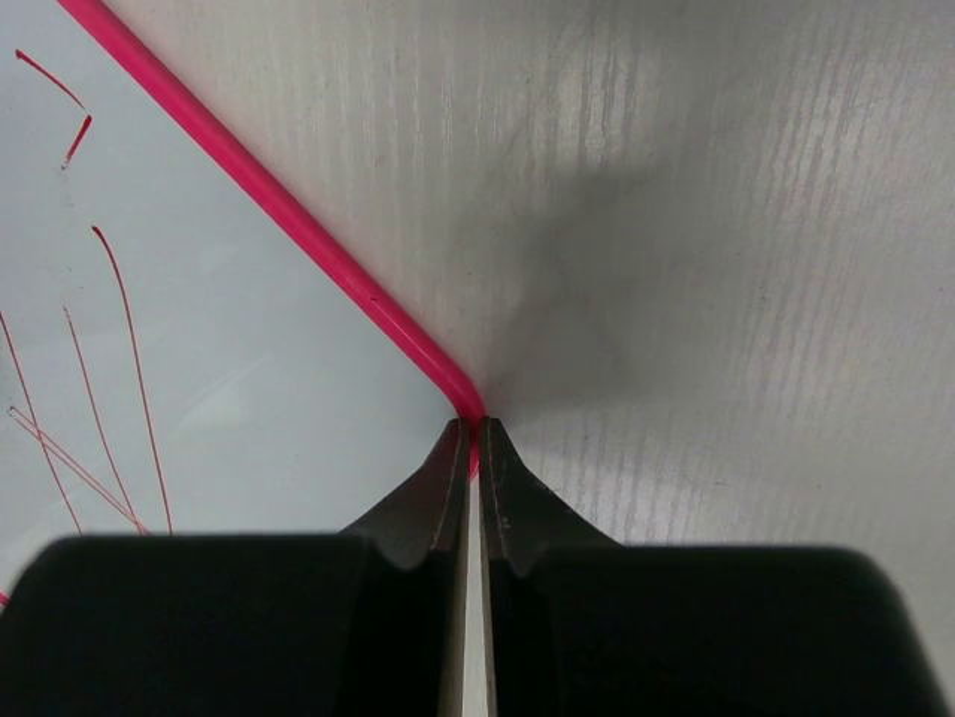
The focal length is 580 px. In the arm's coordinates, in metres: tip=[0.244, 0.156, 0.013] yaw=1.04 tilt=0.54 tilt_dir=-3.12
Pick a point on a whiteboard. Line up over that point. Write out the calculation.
Whiteboard: at (243, 395)
Spot straight below the gripper: (478, 427)
Offset right in the image ≈ -0.073 m
Offset up in the image ≈ -0.001 m
Image right, in the arm's axes = (cos(yaw), sin(yaw)) = (cos(1.04), sin(1.04)) = (0.506, 0.862)
Image up, in the arm's axes = (-sin(yaw), cos(yaw)) = (-0.862, 0.506)
Move = offset right · image right + offset up · image up = -0.073 · (0.506, 0.862) + (-0.001) · (-0.862, 0.506) = (-0.036, -0.063) m
Target = tip + move = (0.244, 0.156) + (-0.036, -0.063) = (0.208, 0.093) m
Length of the move = √((-0.036)² + (-0.063)²) = 0.073 m
Lined up before moving (within 0.02 m)? 0.073 ≥ 0.02, so no
